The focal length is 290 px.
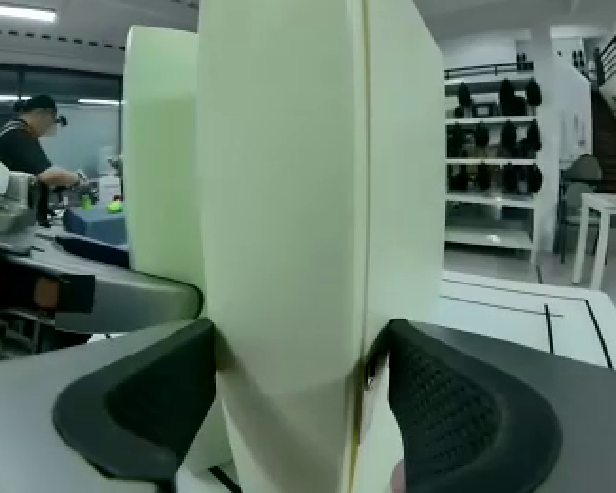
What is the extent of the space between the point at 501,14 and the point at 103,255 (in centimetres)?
414.0

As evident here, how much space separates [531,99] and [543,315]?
280.1 centimetres

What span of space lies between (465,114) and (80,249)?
3.252 meters

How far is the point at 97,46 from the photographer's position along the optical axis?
118.09 inches

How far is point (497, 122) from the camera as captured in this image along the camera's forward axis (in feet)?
7.657

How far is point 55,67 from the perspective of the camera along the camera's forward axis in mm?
2859

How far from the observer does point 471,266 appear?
2.605 m

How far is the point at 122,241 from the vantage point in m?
1.402

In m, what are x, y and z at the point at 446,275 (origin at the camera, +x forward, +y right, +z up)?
(0.580, 0.288, -0.069)

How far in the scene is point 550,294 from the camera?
1.437 feet

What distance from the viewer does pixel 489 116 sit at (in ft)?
7.865

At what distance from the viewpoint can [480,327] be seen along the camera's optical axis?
0.403m

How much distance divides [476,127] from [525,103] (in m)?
0.568

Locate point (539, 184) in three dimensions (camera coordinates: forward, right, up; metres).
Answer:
(2.230, 2.176, 0.476)

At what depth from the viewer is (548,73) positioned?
2165 millimetres

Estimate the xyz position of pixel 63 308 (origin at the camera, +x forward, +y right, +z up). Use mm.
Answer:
(122, -122, -37)
